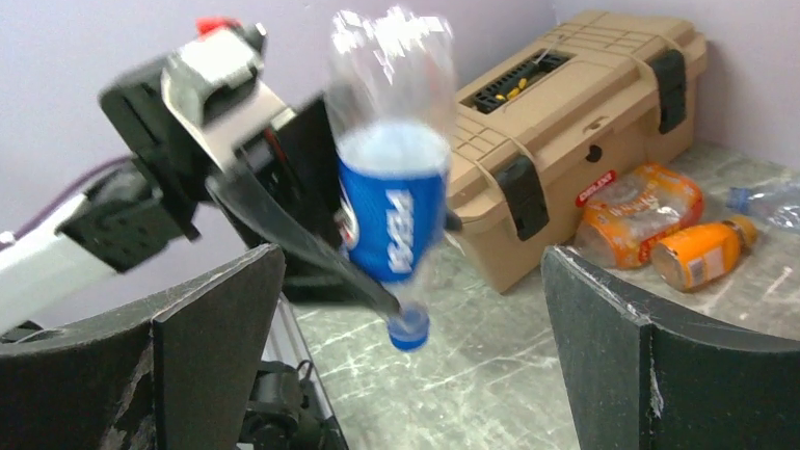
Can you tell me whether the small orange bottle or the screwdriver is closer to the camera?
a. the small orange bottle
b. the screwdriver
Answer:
a.
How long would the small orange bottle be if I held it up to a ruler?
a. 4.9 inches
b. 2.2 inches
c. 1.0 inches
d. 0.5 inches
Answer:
a.
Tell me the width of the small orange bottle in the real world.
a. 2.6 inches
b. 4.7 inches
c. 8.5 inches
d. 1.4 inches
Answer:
a.
